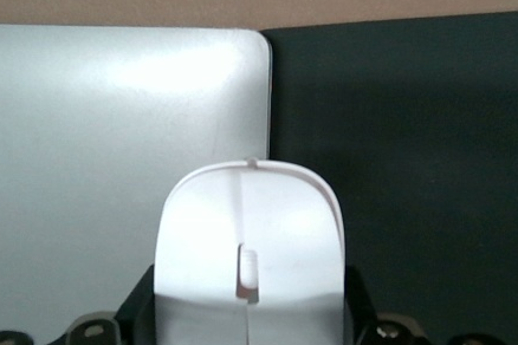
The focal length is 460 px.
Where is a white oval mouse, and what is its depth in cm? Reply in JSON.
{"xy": [250, 253], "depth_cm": 12.6}
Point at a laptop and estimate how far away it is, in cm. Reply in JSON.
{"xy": [50, 138], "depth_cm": 21.1}
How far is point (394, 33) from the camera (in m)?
0.201
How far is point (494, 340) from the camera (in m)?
0.109
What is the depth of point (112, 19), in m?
0.214
